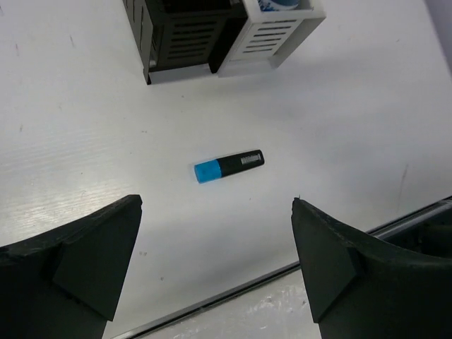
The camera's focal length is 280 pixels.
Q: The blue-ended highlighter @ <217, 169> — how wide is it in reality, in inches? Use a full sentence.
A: Measured across, the blue-ended highlighter @ <217, 169> comes to 1 inch.
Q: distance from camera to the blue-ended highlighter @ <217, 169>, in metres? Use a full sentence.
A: The blue-ended highlighter @ <217, 169> lies at roughly 0.38 metres from the camera.
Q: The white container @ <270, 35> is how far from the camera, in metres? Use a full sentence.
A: In camera coordinates, the white container @ <270, 35> has a depth of 0.36 metres.
